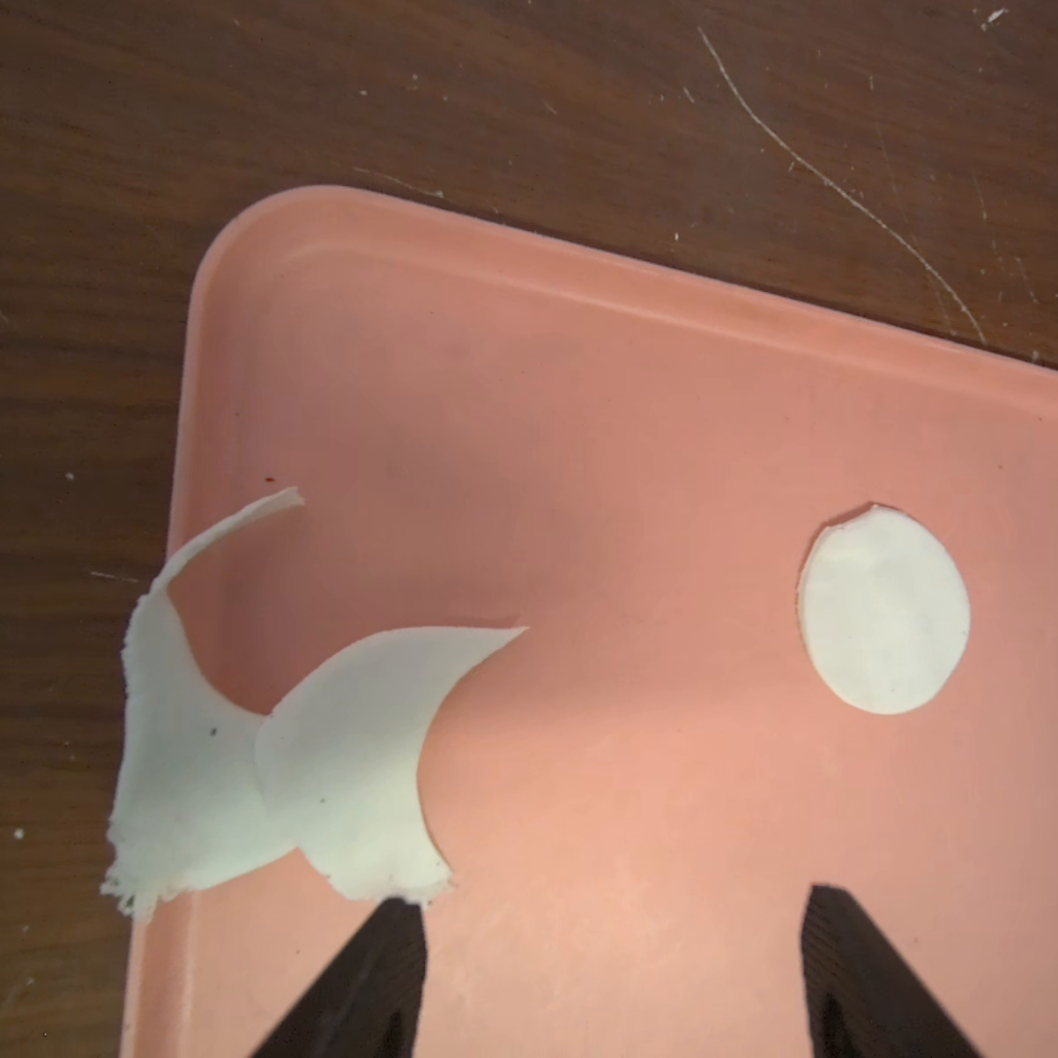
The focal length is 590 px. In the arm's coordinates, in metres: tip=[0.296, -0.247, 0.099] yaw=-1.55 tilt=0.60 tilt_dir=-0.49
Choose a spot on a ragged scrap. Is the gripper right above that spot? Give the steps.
Ragged scrap: pixel (252, 749)
Where the gripper would land: (496, 767)
Gap right in the picture ≈ -0.060 m
Gap up in the picture ≈ 0.011 m
Picture right, in the arm's axes = (cos(yaw), sin(yaw)) = (cos(-1.55), sin(-1.55)) = (0.021, -1.000)
Picture up, in the arm's axes = (-sin(yaw), cos(yaw)) = (1.000, 0.021)
Move = gap right * picture right + gap up * picture up = -0.060 * (0.021, -1.000) + 0.011 * (1.000, 0.021) = (0.010, 0.060) m
Goal = tip + move = (0.296, -0.247) + (0.010, 0.060) = (0.306, -0.187) m
Distance to move = sqrt(0.010^2 + 0.060^2) = 0.061 m
Lined up (within 0.02 m)? 0.061 >= 0.02, so no
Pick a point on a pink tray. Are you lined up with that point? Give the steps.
Pink tray: pixel (653, 273)
Where the gripper would land: (496, 767)
Gap right in the picture ≈ 0.046 m
Gap up in the picture ≈ 0.137 m
Picture right, in the arm's axes = (cos(yaw), sin(yaw)) = (cos(-1.55), sin(-1.55)) = (0.021, -1.000)
Picture up, in the arm's axes = (-sin(yaw), cos(yaw)) = (1.000, 0.021)
Move = gap right * picture right + gap up * picture up = 0.046 * (0.021, -1.000) + 0.137 * (1.000, 0.021) = (0.138, -0.043) m
Goal = tip + move = (0.296, -0.247) + (0.138, -0.043) = (0.434, -0.290) m
Distance to move = sqrt(0.138^2 + (-0.043)^2) = 0.145 m
Lined up (within 0.02 m)? 0.145 >= 0.02, so no
